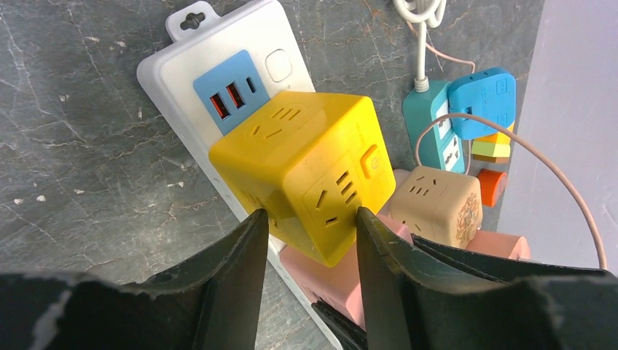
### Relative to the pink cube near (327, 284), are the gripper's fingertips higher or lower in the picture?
Higher.

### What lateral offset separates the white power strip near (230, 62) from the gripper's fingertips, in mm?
Left by 37 millimeters.

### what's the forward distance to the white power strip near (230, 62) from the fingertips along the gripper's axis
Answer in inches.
2.2 inches.

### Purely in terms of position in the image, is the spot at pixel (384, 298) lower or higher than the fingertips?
Lower.

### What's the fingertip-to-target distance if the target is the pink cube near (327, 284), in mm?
45 millimeters.

